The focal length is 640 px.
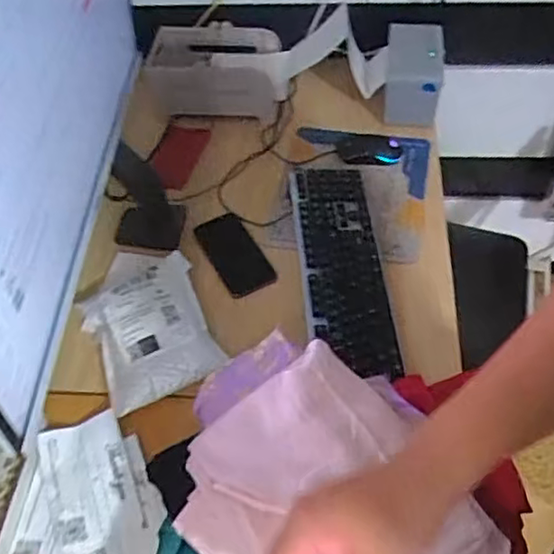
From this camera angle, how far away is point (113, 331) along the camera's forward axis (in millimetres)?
847

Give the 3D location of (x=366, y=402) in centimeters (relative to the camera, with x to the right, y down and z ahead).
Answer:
(8.6, 12.1, 61.1)

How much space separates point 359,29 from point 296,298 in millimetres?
591

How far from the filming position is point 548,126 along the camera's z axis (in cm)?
145.2

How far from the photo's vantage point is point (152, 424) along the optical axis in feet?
2.642

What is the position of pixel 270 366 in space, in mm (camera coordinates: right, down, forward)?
(-8, 101, 718)

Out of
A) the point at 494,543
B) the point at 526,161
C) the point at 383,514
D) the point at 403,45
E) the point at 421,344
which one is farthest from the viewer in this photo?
the point at 526,161

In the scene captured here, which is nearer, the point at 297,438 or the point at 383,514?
the point at 383,514

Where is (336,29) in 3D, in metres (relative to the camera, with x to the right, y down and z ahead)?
(0.112, -0.471, 1.205)

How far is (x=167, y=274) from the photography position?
90.8cm

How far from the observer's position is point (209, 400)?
0.704 m

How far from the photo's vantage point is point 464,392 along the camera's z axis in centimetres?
47.3

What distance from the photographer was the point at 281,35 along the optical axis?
127.5cm

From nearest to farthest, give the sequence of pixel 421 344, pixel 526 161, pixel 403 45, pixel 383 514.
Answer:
pixel 383 514, pixel 421 344, pixel 403 45, pixel 526 161

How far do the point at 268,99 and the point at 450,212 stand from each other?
64.5cm

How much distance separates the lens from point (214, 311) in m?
0.925

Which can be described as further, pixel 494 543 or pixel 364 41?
pixel 364 41

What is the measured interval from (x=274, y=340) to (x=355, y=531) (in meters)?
0.322

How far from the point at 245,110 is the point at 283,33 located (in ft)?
0.736

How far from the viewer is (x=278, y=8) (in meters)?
1.266

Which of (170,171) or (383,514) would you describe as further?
(170,171)

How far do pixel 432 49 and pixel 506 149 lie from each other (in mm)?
428

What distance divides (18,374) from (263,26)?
0.932 m
